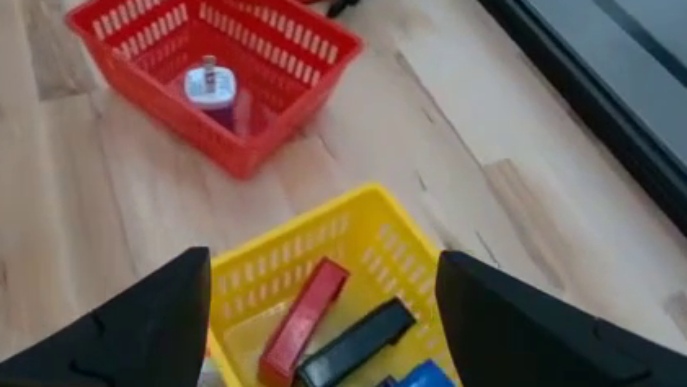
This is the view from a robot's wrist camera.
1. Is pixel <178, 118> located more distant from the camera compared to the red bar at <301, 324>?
yes
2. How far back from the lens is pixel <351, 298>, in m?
approx. 0.298 m
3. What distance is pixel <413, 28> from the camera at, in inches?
approx. 17.1 in
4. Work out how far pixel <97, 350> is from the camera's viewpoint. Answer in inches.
approx. 2.4 in
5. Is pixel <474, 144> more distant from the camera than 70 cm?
no
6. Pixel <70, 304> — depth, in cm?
approx. 26.8 cm
